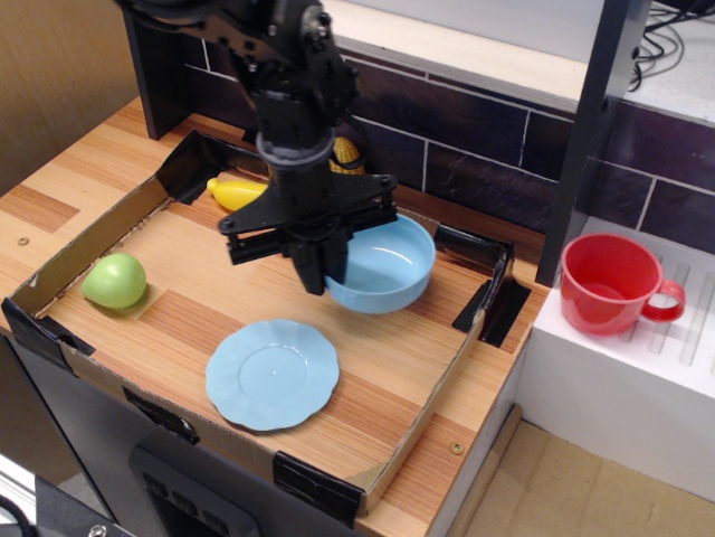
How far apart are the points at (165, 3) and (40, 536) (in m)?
0.197
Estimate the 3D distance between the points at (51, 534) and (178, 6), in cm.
19.6
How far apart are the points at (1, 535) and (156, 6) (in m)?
0.200
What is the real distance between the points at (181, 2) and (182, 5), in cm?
0.2
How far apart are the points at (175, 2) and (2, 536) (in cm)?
20.3
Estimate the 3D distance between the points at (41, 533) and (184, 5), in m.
0.197
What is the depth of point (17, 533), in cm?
25.5
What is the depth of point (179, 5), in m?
0.219
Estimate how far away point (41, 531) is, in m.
0.255
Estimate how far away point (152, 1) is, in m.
0.219
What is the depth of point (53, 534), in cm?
25.4
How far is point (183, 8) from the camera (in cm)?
22.2
